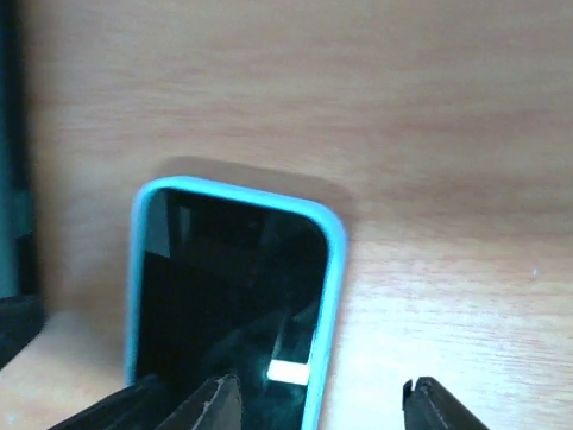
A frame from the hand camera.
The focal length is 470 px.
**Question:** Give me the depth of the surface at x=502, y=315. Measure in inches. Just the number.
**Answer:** 5.5

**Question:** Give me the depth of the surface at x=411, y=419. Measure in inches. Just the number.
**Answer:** 3.2

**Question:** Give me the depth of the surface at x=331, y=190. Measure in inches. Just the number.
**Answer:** 6.0

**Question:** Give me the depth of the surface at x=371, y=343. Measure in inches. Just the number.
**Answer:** 6.1

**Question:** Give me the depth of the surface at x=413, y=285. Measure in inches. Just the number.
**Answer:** 5.8

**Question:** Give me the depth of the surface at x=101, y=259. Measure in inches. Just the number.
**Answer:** 7.5

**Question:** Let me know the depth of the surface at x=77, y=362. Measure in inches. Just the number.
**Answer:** 8.1

